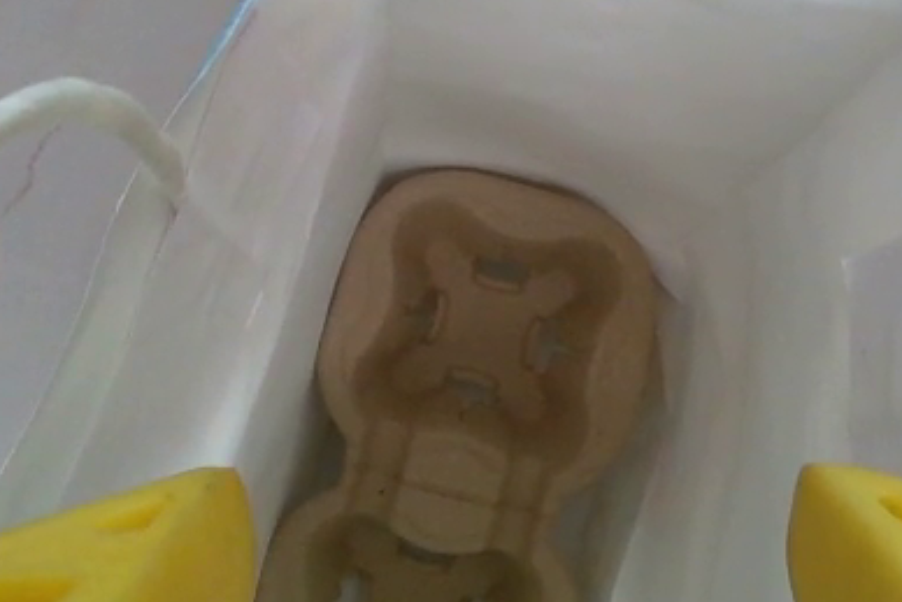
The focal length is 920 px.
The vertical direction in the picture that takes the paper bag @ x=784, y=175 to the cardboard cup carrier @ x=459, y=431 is down.
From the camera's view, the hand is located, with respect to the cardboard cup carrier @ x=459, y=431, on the right.
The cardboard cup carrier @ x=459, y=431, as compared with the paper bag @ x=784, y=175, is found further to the left in the image.
